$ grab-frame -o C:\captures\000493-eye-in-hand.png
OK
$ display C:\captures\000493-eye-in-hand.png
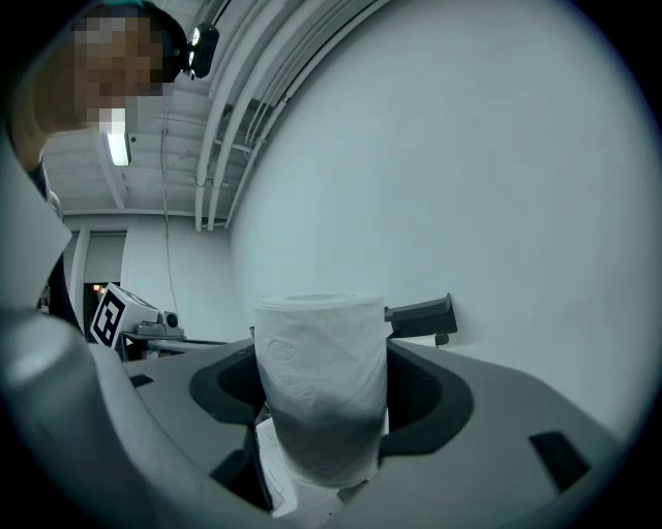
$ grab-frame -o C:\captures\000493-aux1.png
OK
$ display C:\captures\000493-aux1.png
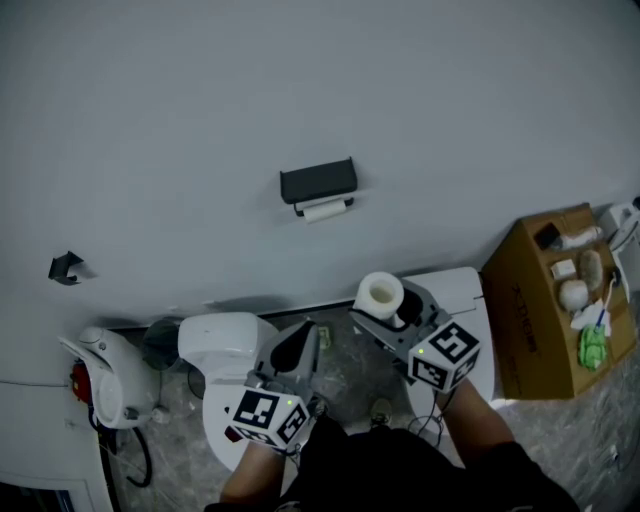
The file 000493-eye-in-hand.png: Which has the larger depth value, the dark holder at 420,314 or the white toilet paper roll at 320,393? the dark holder
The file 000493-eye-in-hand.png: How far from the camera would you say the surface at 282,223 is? ~90.0 cm
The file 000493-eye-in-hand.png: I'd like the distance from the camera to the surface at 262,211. ~117.2 cm
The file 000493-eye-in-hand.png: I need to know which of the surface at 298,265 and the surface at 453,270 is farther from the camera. the surface at 298,265
